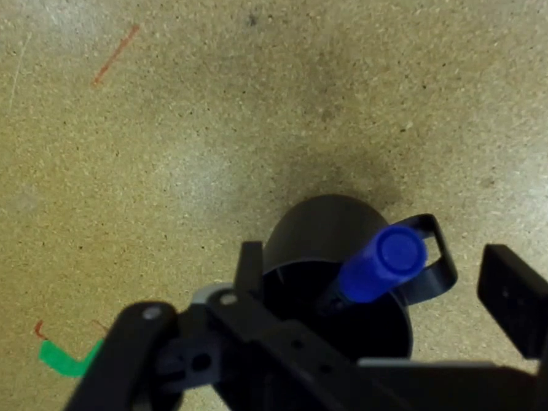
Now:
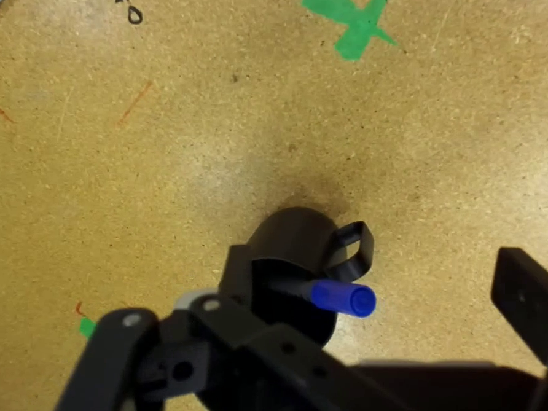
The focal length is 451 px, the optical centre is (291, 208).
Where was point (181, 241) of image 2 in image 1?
[173, 241]
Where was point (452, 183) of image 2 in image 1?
[542, 163]
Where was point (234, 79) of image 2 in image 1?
[252, 21]
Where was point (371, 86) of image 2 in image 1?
[440, 29]
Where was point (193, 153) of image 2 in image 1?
[192, 125]
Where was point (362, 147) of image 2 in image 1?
[422, 114]
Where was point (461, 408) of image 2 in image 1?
on the gripper
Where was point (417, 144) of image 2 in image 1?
[498, 109]
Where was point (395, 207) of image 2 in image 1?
[462, 195]
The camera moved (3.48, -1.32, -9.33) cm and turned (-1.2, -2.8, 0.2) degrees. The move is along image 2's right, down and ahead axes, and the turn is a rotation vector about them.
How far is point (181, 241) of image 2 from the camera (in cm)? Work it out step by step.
Match in image 1: (173, 241)
Lens distortion: small
With the camera's turn undone = (173, 241) rotated by (1.2, 2.8, -0.2) degrees = (197, 232)
Disparity in x = 197 − 181 = 16 px
Pixels from centre = 197 − 291 = -94 px
Depth = (focal length × move right − pixels from centre × move ahead) / disparity = (451 × 3.48 − (-94) × (-9.33)) / 16 = (1569.48 − 877.02) / 16 = 692.46 / 16 = 43.3 cm
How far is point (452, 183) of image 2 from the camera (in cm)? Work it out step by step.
Match in image 1: (542, 163)
Lens distortion: small
With the camera's turn undone = (542, 163) rotated by (1.2, 2.8, -0.2) degrees = (572, 151)
Disparity in x = 572 − 452 = 120 px
Pixels from centre = 572 − 291 = 281 px
Depth = (focal length × move right − pixels from centre × move ahead) / disparity = (451 × 3.48 − 281 × (-9.33)) / 120 = (1569.48 − (-2621.73)) / 120 = 4191.21 / 120 = 34.9 cm
